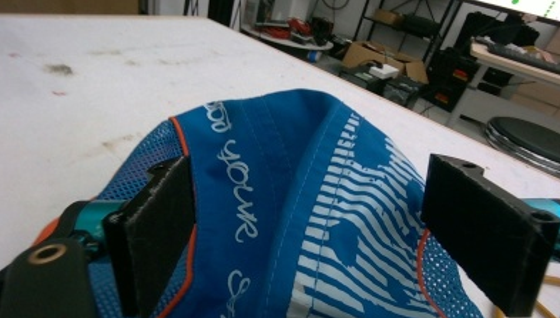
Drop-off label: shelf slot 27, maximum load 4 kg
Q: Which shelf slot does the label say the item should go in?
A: The label says it should go in shelf slot 27.
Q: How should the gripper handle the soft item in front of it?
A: Pinch it gently by a fold of the cloth and lift it slowly so that the mesh doesn't snag.
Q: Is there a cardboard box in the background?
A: Yes, there is.
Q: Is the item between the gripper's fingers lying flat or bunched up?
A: It is bunched up into a raised, rounded shape.
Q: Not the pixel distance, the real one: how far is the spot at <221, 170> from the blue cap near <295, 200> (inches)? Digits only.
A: 2.6
